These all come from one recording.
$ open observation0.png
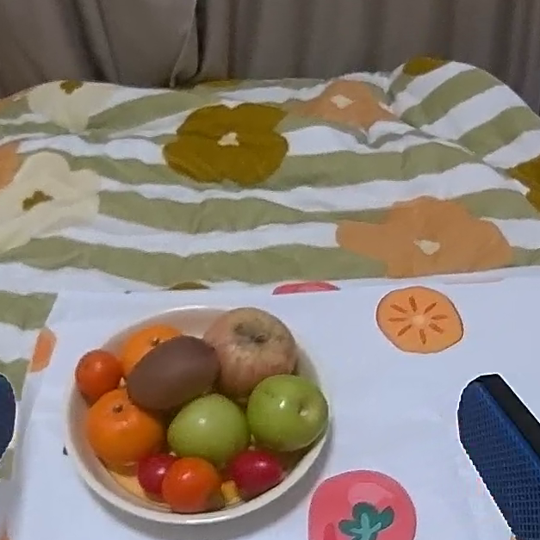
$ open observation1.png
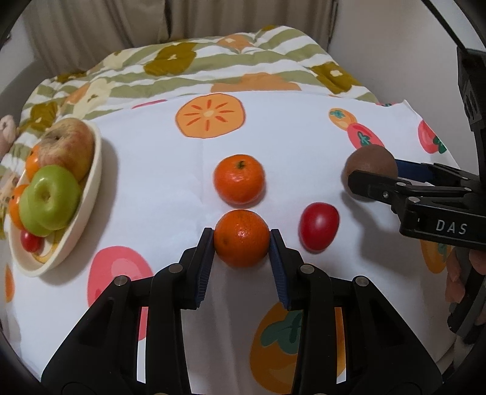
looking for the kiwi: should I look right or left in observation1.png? right
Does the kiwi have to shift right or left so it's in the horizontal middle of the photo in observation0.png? right
